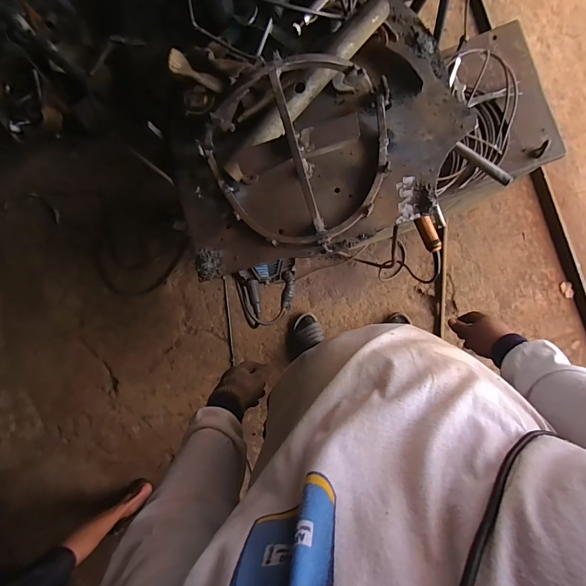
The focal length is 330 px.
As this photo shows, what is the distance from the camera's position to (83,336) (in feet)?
4.220

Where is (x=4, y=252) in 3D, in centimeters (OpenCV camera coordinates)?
(-114.3, -16.1, 131.9)

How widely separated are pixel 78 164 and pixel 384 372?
4.852 feet

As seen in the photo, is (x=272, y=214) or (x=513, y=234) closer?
(x=272, y=214)

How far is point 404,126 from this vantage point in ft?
1.455

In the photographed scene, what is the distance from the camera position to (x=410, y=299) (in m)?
1.189

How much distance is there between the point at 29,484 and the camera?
119.1cm

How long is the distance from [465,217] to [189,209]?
101.4 cm

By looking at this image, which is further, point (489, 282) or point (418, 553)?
point (489, 282)

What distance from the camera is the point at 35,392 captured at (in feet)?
4.011

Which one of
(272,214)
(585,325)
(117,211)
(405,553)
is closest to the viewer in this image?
(405,553)

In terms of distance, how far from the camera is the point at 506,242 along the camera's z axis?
1140 mm

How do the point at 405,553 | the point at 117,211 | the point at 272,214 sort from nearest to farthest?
1. the point at 405,553
2. the point at 272,214
3. the point at 117,211

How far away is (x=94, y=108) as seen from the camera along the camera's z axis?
4.379 ft

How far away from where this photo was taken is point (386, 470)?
0.697 feet

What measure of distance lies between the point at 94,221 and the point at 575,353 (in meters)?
1.784

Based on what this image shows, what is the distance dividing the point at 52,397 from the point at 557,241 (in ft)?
6.095

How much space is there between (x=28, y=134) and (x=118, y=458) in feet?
4.103

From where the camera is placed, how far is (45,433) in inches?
48.06

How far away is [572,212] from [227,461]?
130.6 centimetres

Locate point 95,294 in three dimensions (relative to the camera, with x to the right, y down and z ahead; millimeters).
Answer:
(-762, 6, 1285)

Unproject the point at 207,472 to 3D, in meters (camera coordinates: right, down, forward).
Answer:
(-0.098, 0.206, 0.382)
